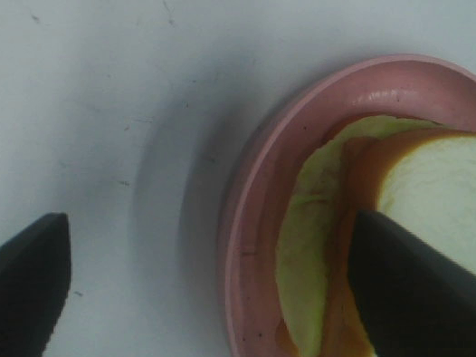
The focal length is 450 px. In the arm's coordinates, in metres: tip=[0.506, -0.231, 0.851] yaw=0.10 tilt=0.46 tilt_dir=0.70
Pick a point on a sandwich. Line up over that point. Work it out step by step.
Sandwich: at (430, 197)
Spot straight below the gripper: (124, 171)
Offset right in the image ≈ 0.129 m
Offset up in the image ≈ -0.009 m
Image right, in the arm's axes = (cos(yaw), sin(yaw)) = (cos(0.10), sin(0.10)) = (0.995, 0.100)
Image up, in the arm's axes = (-sin(yaw), cos(yaw)) = (-0.100, 0.995)
Move = offset right × image right + offset up × image up = 0.129 × (0.995, 0.100) + (-0.009) × (-0.100, 0.995) = (0.129, 0.004) m
New position = tip + move = (0.506, -0.231) + (0.129, 0.004) = (0.635, -0.227) m
Length of the move = √(0.129² + 0.004²) = 0.129 m
Already lined up (within 0.02 m)? 0.129 ≥ 0.02, so no
